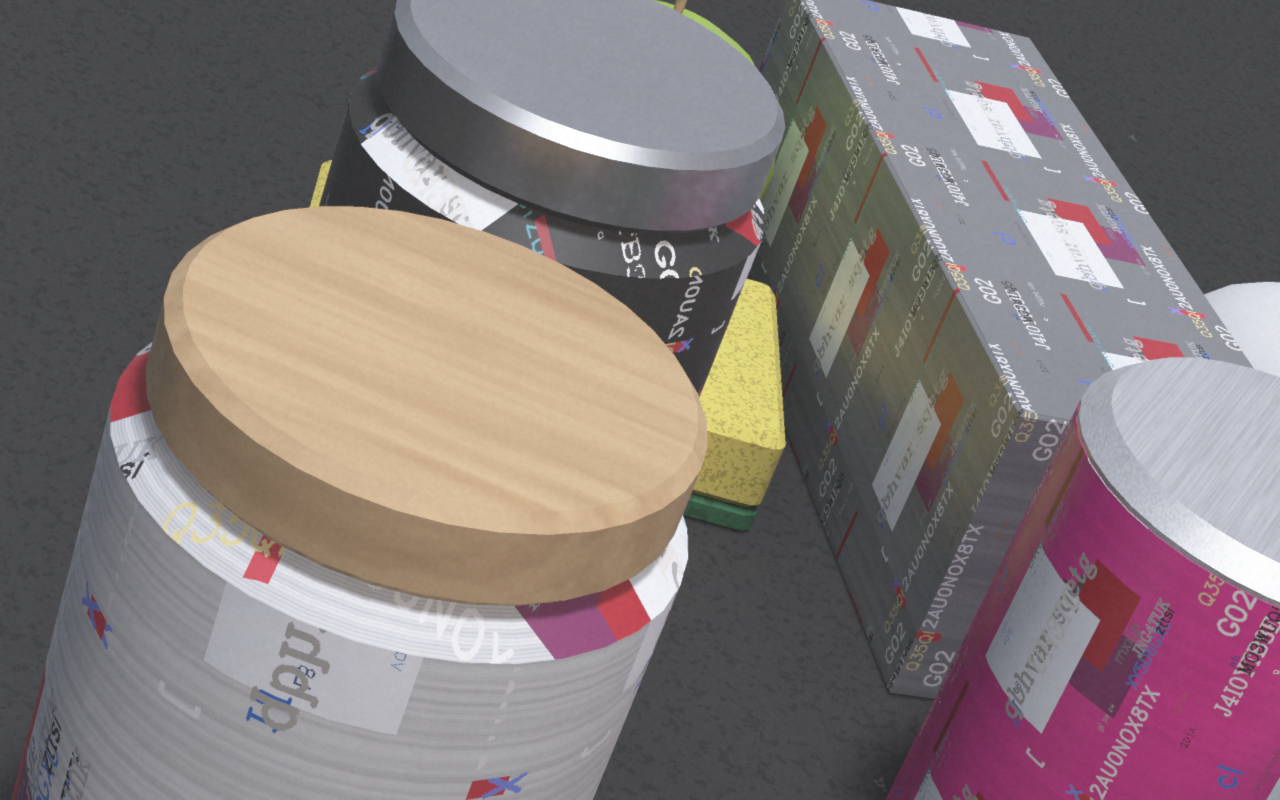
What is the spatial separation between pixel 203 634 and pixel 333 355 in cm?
3.9

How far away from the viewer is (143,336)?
21.47 inches

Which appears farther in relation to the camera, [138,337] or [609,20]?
[138,337]

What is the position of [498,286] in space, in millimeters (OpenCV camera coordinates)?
(-20, -16, 352)

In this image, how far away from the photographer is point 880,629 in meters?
0.530

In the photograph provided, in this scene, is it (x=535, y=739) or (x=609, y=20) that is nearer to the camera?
(x=535, y=739)

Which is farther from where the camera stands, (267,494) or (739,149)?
(739,149)

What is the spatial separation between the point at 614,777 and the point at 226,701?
16.4cm

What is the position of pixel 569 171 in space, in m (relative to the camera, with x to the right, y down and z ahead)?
(-0.011, -0.035, 0.383)

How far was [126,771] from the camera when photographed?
1.086 feet

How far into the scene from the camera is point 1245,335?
58.2 cm

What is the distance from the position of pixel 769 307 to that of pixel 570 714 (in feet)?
0.905

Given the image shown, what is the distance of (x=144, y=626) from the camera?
32.1cm

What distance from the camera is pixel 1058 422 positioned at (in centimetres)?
48.9

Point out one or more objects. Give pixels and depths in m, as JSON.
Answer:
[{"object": "jar", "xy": [369, 527], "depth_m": 0.304}]

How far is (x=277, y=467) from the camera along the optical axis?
305 mm

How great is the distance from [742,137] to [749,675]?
0.491ft

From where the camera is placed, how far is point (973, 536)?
19.73 inches
